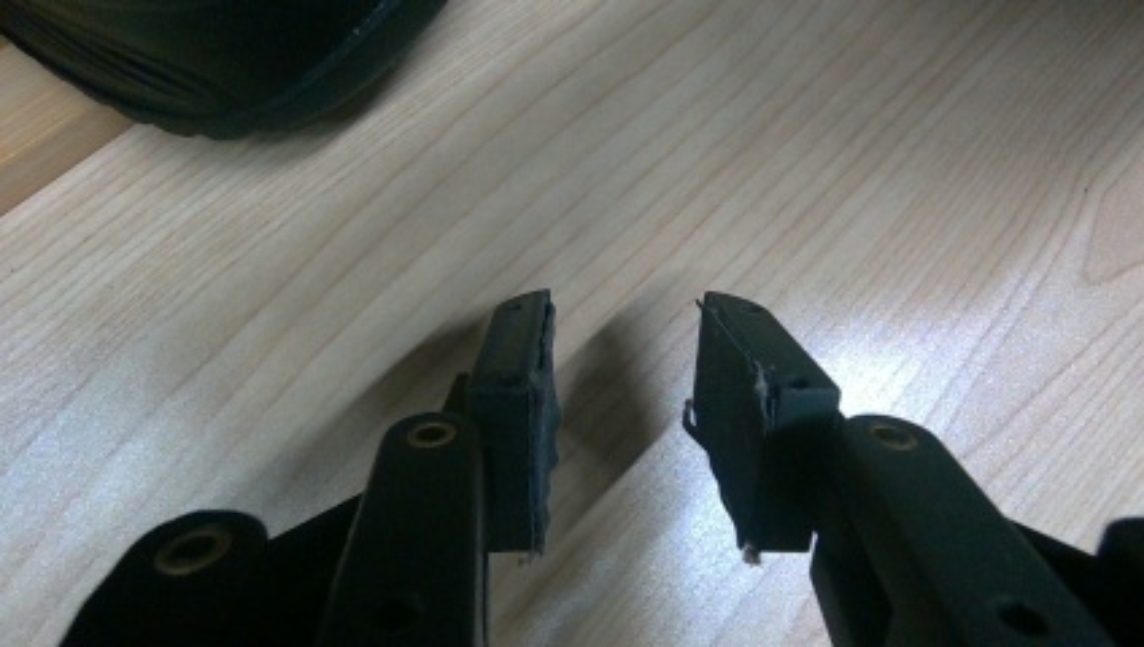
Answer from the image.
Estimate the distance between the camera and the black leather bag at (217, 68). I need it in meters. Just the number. 0.091
